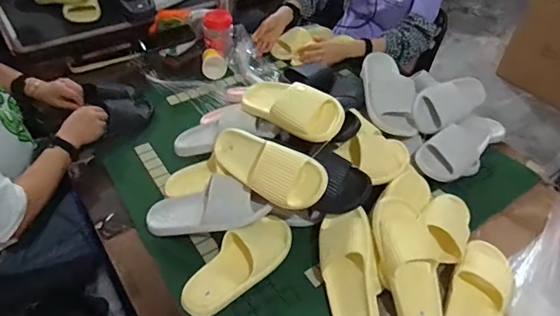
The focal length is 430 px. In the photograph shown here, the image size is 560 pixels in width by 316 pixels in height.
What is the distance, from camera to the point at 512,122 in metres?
1.941

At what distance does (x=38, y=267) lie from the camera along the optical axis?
3.301 ft

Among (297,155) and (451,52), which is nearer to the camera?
(297,155)

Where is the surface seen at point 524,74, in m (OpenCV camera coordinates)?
(1.245, -0.423, 2.183)

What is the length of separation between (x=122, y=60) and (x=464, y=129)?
94.3 cm

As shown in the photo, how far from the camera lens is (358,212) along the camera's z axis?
31.33 inches

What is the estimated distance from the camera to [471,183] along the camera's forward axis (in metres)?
1.011

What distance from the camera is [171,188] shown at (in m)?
0.932

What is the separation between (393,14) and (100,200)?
102.1 centimetres

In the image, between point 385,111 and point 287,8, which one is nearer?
point 385,111

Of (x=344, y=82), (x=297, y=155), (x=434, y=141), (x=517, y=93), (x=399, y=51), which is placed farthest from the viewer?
(x=517, y=93)

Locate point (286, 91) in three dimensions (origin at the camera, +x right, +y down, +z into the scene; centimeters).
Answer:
(1.2, -12.5, 81.4)

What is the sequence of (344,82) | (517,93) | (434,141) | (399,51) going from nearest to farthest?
(434,141), (344,82), (399,51), (517,93)

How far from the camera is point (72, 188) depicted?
98.3 centimetres

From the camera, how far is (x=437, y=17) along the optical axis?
1.353m

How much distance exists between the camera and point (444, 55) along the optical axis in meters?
2.343

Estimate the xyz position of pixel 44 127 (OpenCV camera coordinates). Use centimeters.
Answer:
(-57.8, -7.4, 105.4)

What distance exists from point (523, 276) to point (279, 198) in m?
0.492

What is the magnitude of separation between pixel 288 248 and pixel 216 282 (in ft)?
0.500

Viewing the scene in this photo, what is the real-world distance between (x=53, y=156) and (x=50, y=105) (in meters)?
0.257

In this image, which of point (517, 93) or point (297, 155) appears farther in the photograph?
point (517, 93)

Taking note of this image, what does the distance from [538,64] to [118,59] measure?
77.86 inches

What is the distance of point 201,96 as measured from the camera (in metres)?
1.165
